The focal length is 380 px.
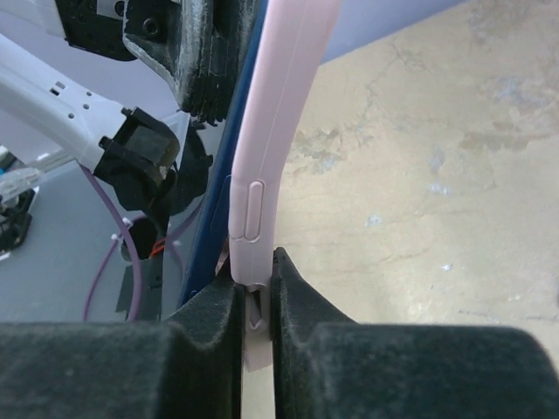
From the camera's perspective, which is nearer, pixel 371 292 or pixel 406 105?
pixel 371 292

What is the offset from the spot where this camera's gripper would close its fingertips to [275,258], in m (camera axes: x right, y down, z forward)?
(0.007, -0.001, -0.023)

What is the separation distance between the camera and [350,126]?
485mm

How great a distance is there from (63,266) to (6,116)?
0.559m

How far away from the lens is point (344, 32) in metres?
0.606

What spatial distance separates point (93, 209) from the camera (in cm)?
60.9

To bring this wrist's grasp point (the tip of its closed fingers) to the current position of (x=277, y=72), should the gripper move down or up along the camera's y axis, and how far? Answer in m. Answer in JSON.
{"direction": "up", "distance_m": 0.048}

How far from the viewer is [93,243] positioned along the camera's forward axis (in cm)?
54.5

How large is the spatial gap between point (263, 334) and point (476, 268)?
10.03 inches

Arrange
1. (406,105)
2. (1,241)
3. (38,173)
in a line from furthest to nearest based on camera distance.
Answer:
(38,173)
(1,241)
(406,105)

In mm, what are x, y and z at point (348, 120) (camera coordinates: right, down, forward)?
(88, -115, 496)

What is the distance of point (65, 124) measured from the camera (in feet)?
1.163

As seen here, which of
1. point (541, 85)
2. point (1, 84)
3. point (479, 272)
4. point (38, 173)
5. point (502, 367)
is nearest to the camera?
point (502, 367)

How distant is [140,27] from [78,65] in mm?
584

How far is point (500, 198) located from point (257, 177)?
0.314m

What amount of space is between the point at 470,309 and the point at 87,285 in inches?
17.54

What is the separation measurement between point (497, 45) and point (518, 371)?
0.543m

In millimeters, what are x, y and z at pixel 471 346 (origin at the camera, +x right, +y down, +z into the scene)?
(17, 12, 34)

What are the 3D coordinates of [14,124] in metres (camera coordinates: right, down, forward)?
(-0.644, -0.207, 0.888)

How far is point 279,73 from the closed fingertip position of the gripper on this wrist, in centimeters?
8.2

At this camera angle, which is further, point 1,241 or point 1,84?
point 1,241

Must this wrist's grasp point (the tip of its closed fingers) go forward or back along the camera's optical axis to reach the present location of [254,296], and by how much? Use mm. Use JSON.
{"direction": "back", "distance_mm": 39}

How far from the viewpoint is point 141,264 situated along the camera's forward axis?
46.4 cm

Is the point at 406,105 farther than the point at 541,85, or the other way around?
the point at 406,105

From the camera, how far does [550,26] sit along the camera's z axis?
1.486 ft

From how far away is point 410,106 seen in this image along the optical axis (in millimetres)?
463

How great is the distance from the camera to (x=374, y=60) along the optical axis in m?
0.558
